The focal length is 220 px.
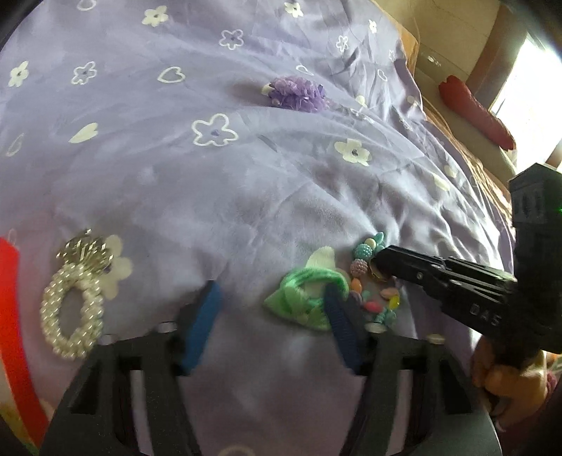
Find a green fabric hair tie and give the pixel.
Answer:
[302, 295]

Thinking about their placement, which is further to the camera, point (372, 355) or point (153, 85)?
point (153, 85)

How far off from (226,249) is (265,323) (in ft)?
0.163

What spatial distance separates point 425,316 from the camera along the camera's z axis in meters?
0.130

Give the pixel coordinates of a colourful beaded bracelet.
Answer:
(365, 270)

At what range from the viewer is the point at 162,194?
137mm

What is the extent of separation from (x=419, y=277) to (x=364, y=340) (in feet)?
0.276

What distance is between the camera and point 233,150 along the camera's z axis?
0.564 feet

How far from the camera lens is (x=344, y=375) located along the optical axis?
0.104m

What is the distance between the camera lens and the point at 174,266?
0.118 meters

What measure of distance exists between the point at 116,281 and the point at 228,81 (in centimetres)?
26.6

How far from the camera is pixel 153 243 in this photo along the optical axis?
0.121m

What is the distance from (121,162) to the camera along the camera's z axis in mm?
140

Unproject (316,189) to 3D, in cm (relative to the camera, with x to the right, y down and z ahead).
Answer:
(3.7, -3.4, 17.0)

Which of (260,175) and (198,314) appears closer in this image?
(198,314)

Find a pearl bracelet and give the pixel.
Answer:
(72, 309)

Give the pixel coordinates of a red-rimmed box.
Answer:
(14, 333)

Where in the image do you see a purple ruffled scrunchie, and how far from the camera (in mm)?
[297, 93], 217 mm

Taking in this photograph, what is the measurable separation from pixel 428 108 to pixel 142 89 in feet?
3.168

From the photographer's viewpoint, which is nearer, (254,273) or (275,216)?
(254,273)

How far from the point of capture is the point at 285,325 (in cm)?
11.6

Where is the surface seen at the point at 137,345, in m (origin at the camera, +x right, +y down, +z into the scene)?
(-0.051, 0.044, 0.063)
